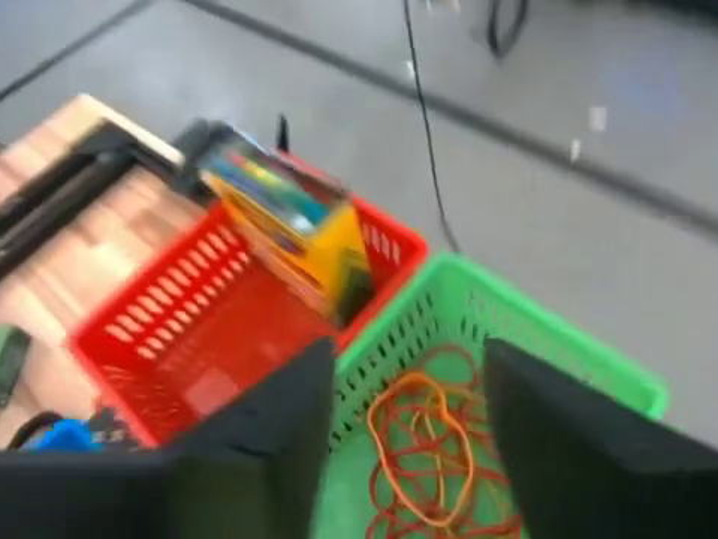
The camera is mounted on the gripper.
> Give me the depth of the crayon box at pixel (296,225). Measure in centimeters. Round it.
Estimated at 20 centimeters.
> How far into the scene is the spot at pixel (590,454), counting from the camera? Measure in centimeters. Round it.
Close to 6 centimeters.
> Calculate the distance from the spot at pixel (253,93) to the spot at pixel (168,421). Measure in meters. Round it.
My estimate is 1.94 meters.
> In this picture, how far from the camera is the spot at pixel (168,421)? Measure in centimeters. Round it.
I'd estimate 23 centimeters.
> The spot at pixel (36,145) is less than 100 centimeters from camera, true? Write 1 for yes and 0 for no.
1
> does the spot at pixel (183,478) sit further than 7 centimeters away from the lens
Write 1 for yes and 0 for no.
0
